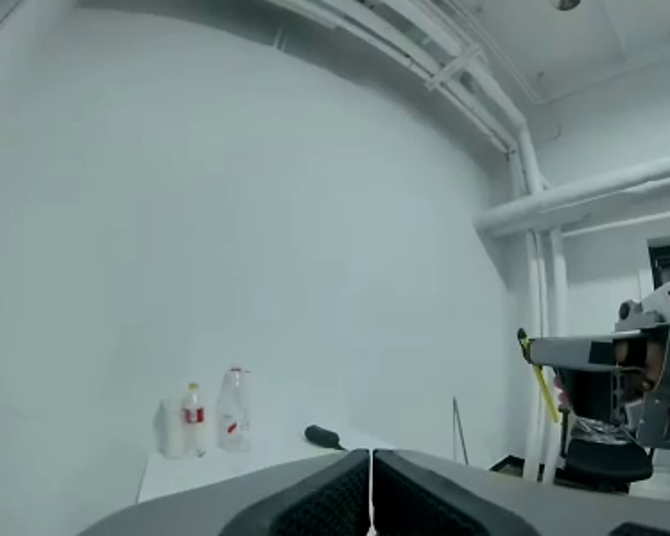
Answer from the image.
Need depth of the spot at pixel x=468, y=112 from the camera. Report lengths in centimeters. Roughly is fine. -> 179 centimeters
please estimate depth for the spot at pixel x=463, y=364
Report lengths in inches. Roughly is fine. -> 63 inches
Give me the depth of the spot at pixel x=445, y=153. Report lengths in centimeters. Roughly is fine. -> 198 centimeters
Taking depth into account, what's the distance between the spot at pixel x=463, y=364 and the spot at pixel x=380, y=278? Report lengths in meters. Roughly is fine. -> 0.89 meters
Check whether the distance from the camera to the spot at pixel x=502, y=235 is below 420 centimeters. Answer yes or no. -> Yes
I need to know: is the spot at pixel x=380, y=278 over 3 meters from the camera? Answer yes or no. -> No
